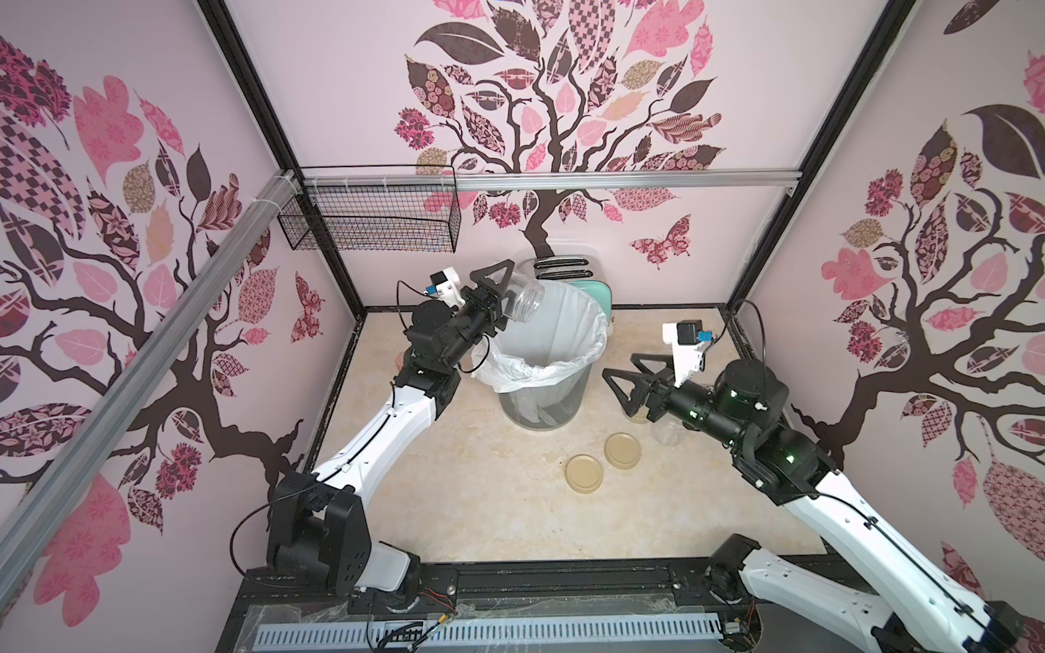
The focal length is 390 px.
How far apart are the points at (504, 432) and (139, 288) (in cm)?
70.4
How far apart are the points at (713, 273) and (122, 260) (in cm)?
131.2
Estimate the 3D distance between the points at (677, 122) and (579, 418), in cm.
71.5
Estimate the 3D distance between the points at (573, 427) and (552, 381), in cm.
27.1
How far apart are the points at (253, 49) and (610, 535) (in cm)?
117.4
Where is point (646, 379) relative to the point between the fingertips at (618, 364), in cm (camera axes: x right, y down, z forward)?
1.7, 1.6, -10.0
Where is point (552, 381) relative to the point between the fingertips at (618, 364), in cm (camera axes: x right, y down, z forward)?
-10.0, 3.9, 11.8
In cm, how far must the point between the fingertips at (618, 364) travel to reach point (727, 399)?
18.8
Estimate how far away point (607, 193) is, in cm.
100.6
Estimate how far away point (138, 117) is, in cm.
57.0
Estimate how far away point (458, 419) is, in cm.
99.3
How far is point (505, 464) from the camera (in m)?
0.92
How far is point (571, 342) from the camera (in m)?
0.93
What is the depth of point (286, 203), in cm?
85.4
